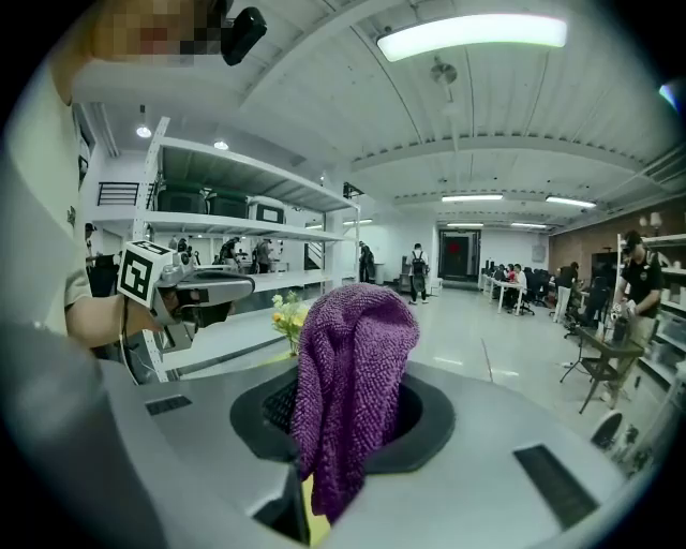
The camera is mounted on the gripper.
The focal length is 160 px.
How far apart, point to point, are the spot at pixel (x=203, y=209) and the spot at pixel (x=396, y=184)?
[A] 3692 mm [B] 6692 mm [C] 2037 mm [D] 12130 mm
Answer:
A
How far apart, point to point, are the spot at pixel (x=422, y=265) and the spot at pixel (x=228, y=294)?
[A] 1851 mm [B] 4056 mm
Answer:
B
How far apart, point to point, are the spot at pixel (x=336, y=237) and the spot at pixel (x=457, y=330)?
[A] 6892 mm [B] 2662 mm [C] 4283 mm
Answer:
B
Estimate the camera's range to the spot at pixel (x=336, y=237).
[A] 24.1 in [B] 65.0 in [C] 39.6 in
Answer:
B
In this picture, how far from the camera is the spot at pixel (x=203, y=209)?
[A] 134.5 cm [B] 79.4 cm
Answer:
B
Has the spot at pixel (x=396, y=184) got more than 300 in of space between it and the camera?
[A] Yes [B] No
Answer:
B
